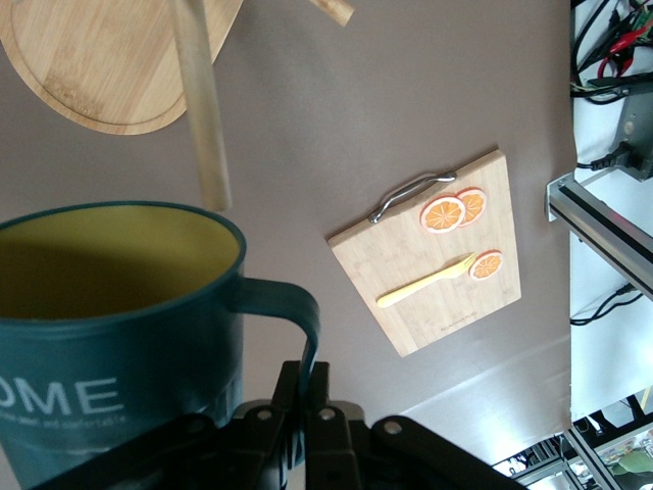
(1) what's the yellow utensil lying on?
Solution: the rectangular wooden board
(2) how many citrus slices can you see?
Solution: three
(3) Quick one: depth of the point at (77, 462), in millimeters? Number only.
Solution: 106
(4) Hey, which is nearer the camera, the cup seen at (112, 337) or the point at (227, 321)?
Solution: cup seen at (112, 337)
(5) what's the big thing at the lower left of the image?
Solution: a dark teal mug
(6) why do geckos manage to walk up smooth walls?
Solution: Their toe pads have millions of tiny hairs that cling to surfaces.
